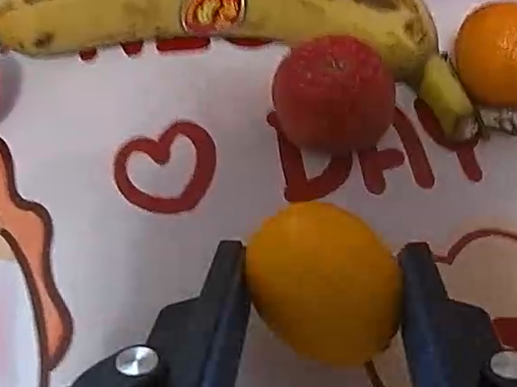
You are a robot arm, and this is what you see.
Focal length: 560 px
Turn this photo 90° to the right: does the small orange fruit at [515, 52] end up above or below the small red fruit at [335, 93]?
Answer:
Below.
If the small orange fruit at [515, 52] is going to bump into the small red fruit at [335, 93] by moving sideways, it has to move which way in the picture, left or right?
Answer:
Left.
